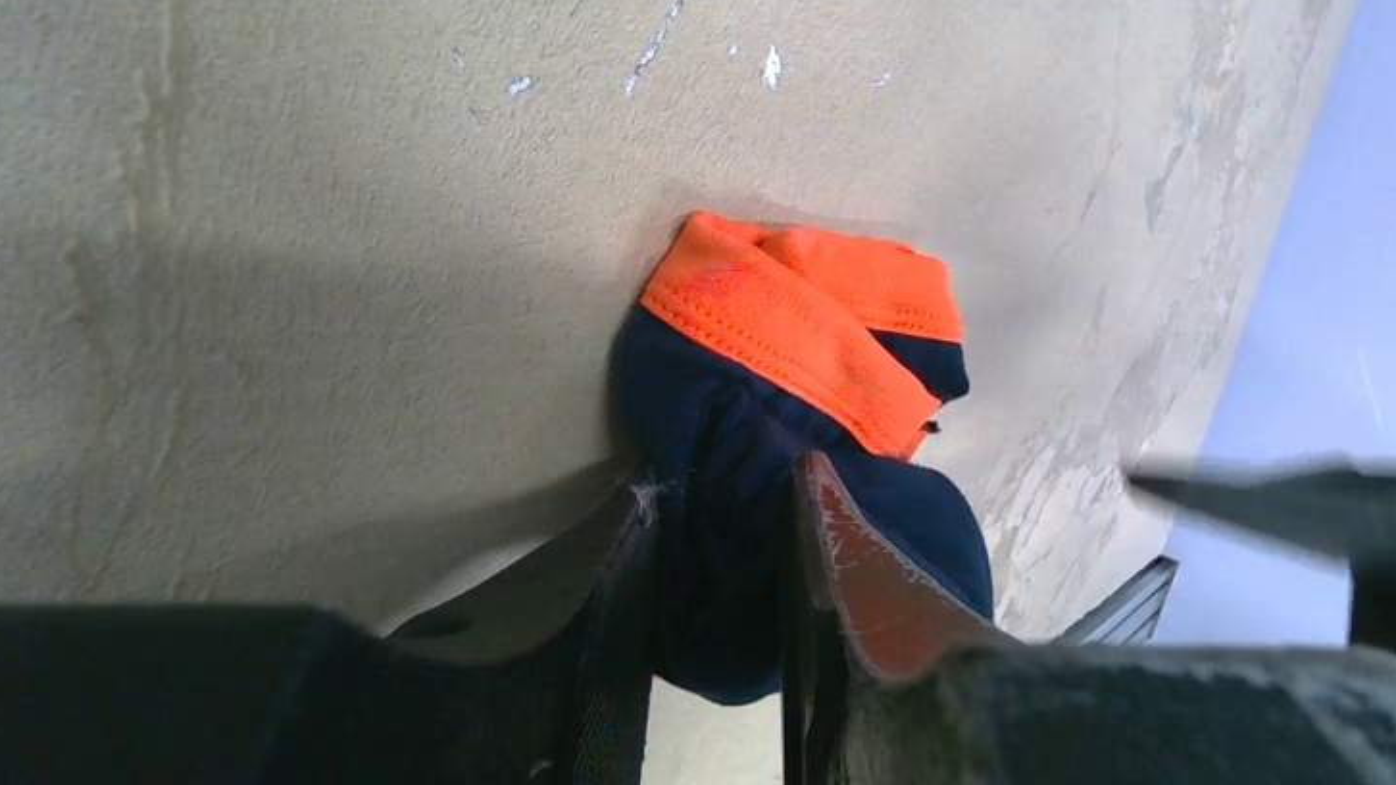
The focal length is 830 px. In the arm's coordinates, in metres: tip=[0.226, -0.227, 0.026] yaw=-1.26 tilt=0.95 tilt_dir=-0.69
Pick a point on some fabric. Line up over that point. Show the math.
Fabric: pixel (787, 347)
Where the gripper would land: (742, 471)
Gap right in the image ≈ 0.015 m
Gap up in the image ≈ 0.018 m
Image right, in the arm's axes = (cos(yaw), sin(yaw)) = (cos(-1.26), sin(-1.26)) = (0.306, -0.952)
Image up, in the arm's axes = (-sin(yaw), cos(yaw)) = (0.952, 0.306)
Move = gap right × image right + gap up × image up = 0.015 × (0.306, -0.952) + 0.018 × (0.952, 0.306) = (0.022, -0.009) m
New position = tip + move = (0.226, -0.227) + (0.022, -0.009) = (0.248, -0.236) m
Length of the move = √(0.022² + (-0.009)²) = 0.024 m
Already lined up (within 0.02 m)? 0.024 ≥ 0.02, so no
